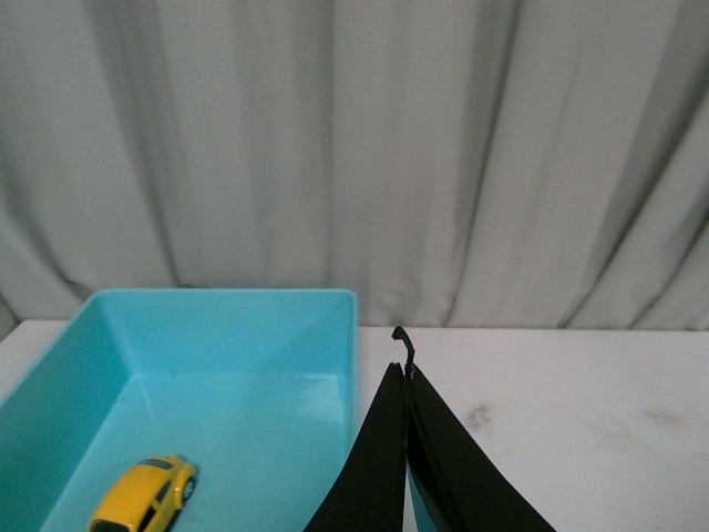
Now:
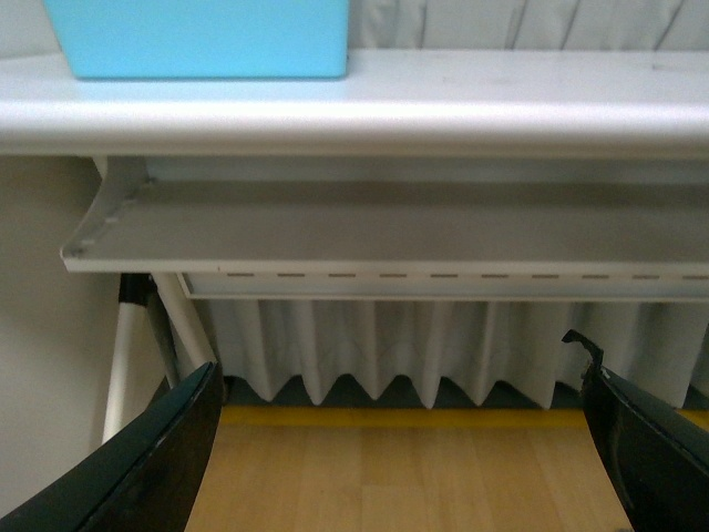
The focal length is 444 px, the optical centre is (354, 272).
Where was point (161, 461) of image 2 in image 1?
on the gripper
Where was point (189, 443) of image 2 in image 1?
on the gripper
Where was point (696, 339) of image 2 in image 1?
out of view
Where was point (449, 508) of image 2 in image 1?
out of view
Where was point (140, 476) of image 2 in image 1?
on the gripper
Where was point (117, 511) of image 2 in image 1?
on the gripper
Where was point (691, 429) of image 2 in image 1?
on the gripper
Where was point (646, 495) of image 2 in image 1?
on the gripper
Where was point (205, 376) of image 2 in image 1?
on the gripper
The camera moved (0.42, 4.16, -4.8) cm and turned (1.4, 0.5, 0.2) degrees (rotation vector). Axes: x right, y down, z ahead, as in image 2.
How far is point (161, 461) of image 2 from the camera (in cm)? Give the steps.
Match in image 1: it moves with the camera, so can't triangulate
Depth ≈ 7.3 cm
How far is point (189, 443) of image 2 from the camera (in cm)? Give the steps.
Match in image 1: it moves with the camera, so can't triangulate
Depth ≈ 8.3 cm
